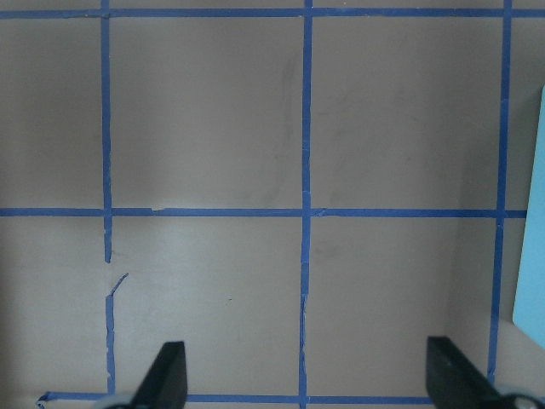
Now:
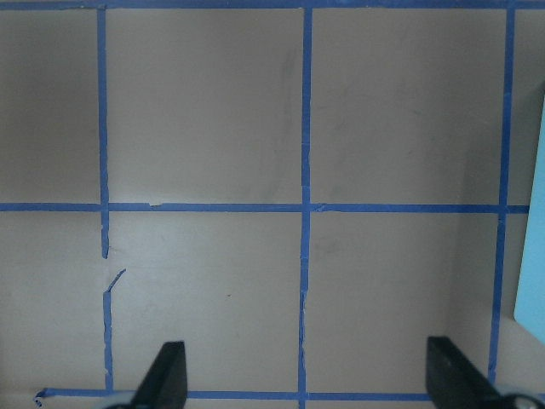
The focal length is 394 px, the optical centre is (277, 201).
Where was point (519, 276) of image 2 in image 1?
[518, 280]
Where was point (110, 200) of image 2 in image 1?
[113, 205]
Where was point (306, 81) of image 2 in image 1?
[306, 88]
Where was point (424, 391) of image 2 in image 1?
[425, 394]
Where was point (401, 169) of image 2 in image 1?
[400, 174]
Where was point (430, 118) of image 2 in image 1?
[428, 124]
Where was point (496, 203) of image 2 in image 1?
[494, 208]
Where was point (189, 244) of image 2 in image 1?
[191, 249]
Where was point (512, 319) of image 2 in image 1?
[510, 323]
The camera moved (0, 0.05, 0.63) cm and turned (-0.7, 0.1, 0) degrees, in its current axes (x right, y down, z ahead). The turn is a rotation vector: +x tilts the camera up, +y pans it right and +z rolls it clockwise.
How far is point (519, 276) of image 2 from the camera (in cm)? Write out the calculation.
Same point in image 1: (518, 280)
Lens distortion: small
With the camera's turn undone = (518, 280) rotated by (0.7, -0.1, 0) degrees = (516, 275)
Shift in x = 516 - 519 = -3 px, too small to triangulate
Depth by eye: about 48.3 cm
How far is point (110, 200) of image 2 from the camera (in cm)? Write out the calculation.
Same point in image 1: (113, 205)
Lens distortion: small
With the camera's turn undone = (113, 205) rotated by (0.7, -0.1, 0) degrees = (112, 200)
Shift in x = 112 - 110 = 2 px, too small to triangulate
Depth by eye: about 48.2 cm
